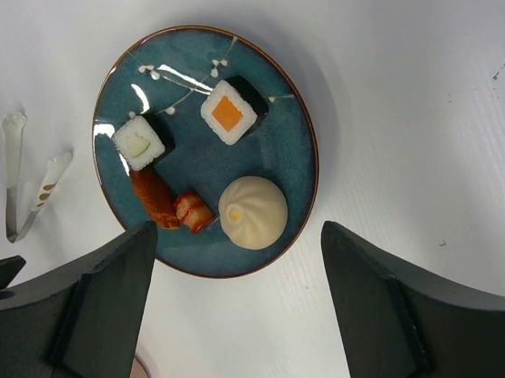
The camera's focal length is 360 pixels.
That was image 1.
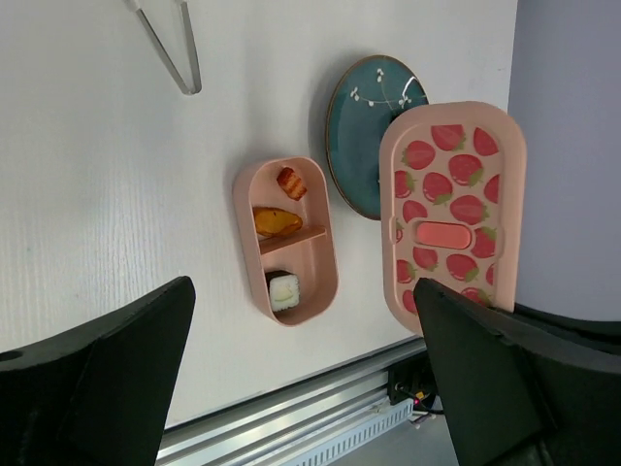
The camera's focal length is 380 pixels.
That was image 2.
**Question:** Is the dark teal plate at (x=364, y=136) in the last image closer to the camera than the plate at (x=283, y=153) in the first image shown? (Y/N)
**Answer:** N

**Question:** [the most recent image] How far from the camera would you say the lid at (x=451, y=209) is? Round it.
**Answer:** approx. 27 cm

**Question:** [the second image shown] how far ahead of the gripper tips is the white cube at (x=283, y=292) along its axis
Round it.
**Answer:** approx. 15 cm

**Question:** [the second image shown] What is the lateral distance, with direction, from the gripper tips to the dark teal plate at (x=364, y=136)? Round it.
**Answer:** 7 cm to the right

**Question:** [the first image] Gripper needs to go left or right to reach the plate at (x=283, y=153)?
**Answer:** right

